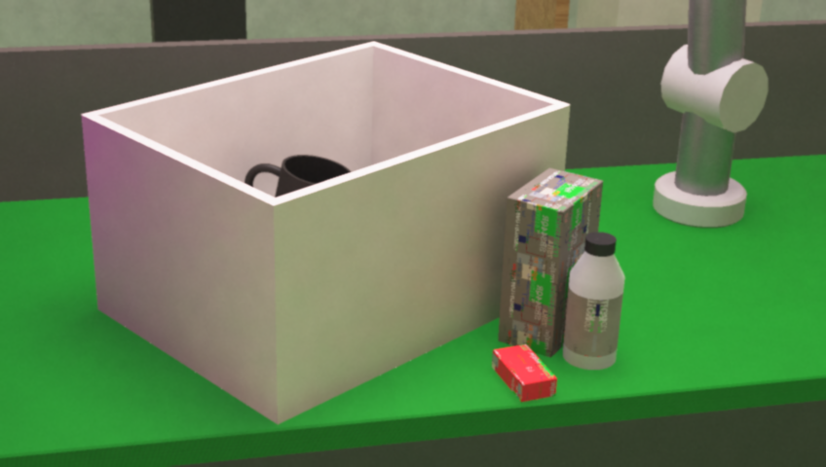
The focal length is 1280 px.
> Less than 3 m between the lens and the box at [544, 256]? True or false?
True.
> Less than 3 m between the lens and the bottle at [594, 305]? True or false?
True.
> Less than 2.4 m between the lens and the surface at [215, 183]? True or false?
True.
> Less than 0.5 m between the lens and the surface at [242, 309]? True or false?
False.
